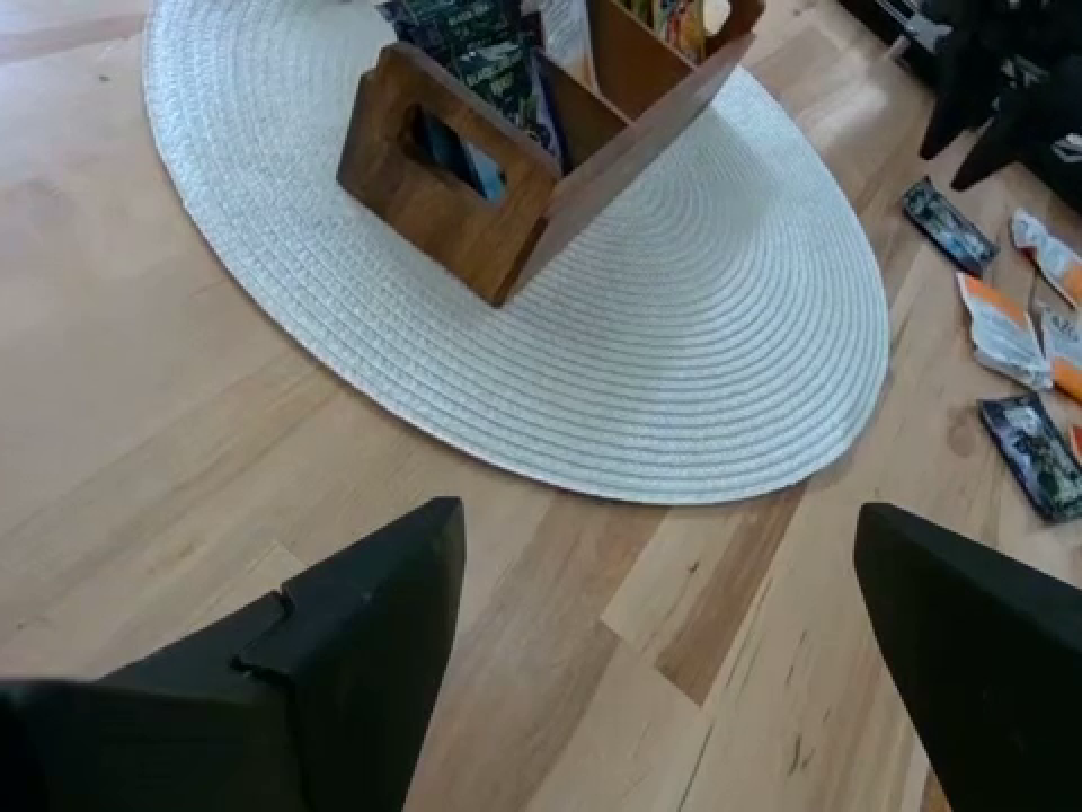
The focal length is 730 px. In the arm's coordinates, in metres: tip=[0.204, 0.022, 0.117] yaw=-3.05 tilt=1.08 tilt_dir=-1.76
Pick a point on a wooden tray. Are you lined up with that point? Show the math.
Wooden tray: at (492, 240)
Going straight down, the gripper lands at: (433, 733)
Gap right in the image ≈ -0.013 m, after correcting for the viewing angle (in raw pixels, the point is right of the landing spot)
Gap up in the image ≈ 0.160 m
Image right, in the arm's axes = (cos(yaw), sin(yaw)) = (cos(-3.05), sin(-3.05)) = (-0.996, -0.091)
Image up, in the arm's axes = (-sin(yaw), cos(yaw)) = (0.091, -0.996)
Move = gap right · image right + gap up · image up = -0.013 · (-0.996, -0.091) + 0.160 · (0.091, -0.996) = (0.028, -0.158) m
New position = tip + move = (0.204, 0.022) + (0.028, -0.158) = (0.232, -0.136) m
Length of the move = √(0.028² + (-0.158)²) = 0.160 m
Lined up (within 0.02 m)? 0.160 ≥ 0.02, so no
